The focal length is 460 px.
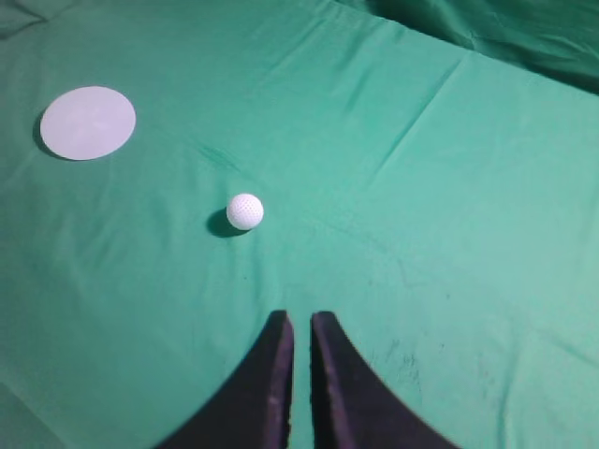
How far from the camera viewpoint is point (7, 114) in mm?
647

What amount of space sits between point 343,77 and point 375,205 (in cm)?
22.4

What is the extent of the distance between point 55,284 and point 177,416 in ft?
0.66

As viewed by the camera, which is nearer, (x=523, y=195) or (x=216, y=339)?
(x=216, y=339)

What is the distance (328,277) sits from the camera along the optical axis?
0.48m

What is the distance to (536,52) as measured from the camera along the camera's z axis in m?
0.66

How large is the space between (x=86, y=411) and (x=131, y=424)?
0.04 meters

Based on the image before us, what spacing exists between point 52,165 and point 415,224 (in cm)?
45.7

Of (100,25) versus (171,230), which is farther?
(100,25)

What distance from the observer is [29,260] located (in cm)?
51.4

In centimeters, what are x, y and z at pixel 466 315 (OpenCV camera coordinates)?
(16.2, 10.6, 45.4)

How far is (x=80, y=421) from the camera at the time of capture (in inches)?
16.38

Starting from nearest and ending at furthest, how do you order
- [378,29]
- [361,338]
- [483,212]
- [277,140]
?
[361,338] < [483,212] < [277,140] < [378,29]

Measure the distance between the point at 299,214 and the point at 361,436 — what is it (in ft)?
1.53

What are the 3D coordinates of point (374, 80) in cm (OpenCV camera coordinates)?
(10.3, -18.0, 65.0)

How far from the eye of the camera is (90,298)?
484 mm

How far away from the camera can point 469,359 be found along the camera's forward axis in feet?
1.41

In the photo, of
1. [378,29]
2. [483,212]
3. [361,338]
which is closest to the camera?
[361,338]

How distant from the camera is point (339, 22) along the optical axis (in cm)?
72.7

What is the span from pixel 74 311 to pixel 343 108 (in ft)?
1.33

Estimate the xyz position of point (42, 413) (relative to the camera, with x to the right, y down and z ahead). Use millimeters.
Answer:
(-236, 187, 421)

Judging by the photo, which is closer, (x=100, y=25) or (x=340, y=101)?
(x=340, y=101)

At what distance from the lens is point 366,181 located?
55.2cm
